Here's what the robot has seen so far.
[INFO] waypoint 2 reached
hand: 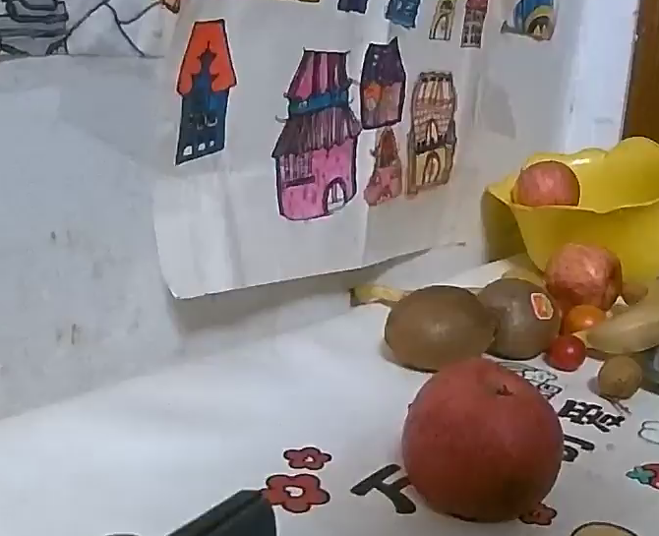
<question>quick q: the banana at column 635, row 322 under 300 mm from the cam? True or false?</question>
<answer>false</answer>
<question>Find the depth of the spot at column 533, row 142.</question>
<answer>766 mm</answer>
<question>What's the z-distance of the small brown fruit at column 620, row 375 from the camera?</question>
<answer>413 mm</answer>
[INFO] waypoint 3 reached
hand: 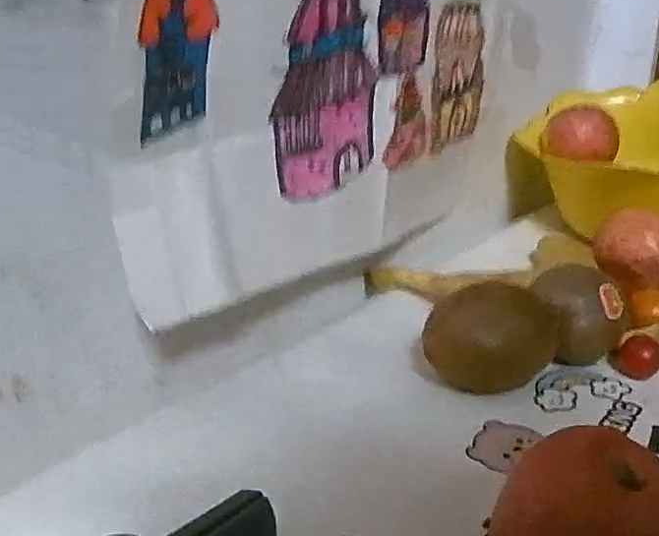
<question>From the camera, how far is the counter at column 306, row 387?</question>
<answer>346 mm</answer>
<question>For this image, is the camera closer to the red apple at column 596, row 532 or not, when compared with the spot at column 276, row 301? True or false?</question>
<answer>true</answer>
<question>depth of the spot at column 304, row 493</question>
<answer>275 mm</answer>
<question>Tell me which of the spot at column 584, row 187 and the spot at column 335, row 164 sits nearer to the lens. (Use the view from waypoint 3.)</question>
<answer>the spot at column 335, row 164</answer>
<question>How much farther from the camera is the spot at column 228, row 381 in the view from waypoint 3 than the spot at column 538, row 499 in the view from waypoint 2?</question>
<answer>55 mm</answer>
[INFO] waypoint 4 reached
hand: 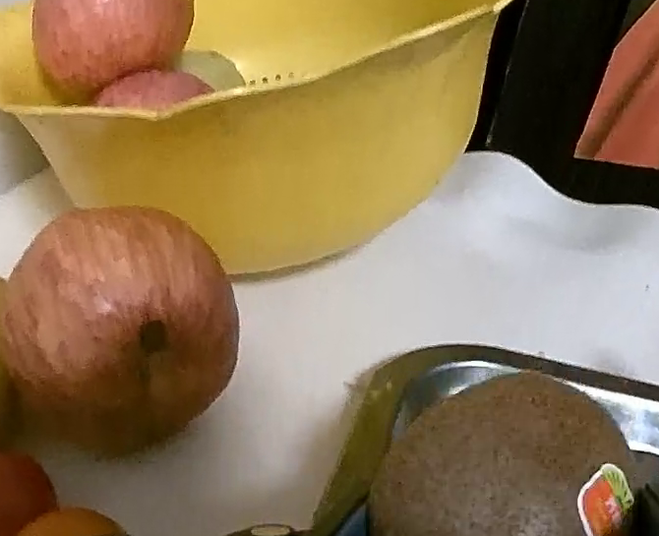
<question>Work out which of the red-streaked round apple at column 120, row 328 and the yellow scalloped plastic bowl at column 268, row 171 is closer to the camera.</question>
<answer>the red-streaked round apple</answer>
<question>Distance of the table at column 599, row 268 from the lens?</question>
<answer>321 mm</answer>
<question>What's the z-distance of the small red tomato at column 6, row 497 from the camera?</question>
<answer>157 mm</answer>
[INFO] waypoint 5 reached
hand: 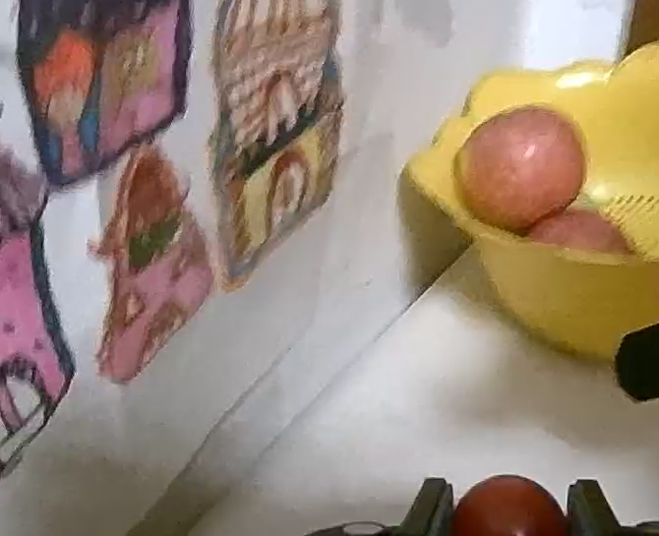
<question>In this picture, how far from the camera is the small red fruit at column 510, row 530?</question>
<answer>132 mm</answer>
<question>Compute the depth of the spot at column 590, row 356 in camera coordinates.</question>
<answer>338 mm</answer>
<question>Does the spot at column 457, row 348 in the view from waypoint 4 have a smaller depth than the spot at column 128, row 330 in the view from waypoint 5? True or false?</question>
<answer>false</answer>
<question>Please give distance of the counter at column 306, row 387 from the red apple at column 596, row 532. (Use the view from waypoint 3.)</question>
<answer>181 mm</answer>
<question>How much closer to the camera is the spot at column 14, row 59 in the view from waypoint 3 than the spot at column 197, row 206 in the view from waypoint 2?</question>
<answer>188 mm</answer>
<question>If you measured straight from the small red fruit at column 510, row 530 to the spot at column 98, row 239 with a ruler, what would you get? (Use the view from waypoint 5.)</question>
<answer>117 mm</answer>
